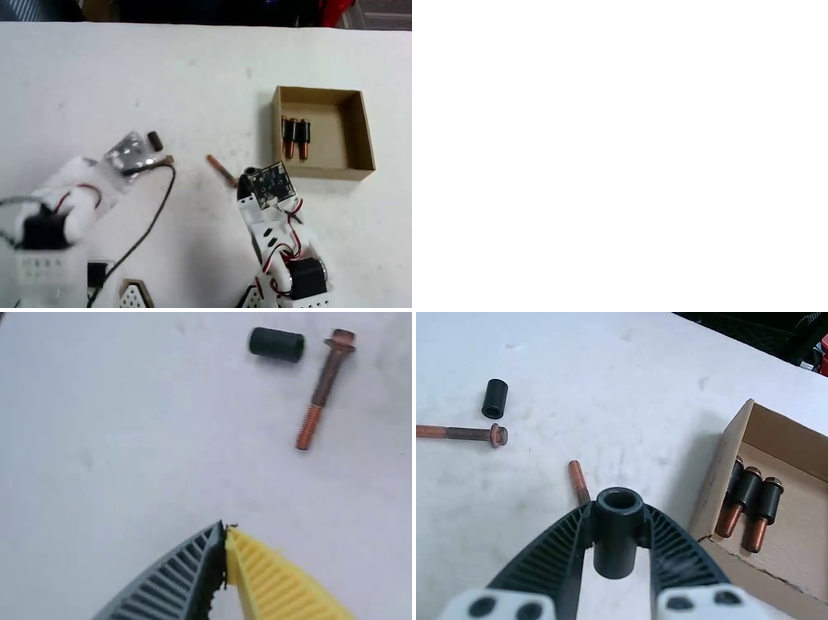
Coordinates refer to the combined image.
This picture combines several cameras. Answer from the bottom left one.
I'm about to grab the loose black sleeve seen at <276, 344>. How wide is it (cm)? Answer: 1.8 cm.
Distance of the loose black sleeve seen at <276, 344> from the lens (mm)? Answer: 242 mm.
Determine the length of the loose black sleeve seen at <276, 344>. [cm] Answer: 3.7 cm.
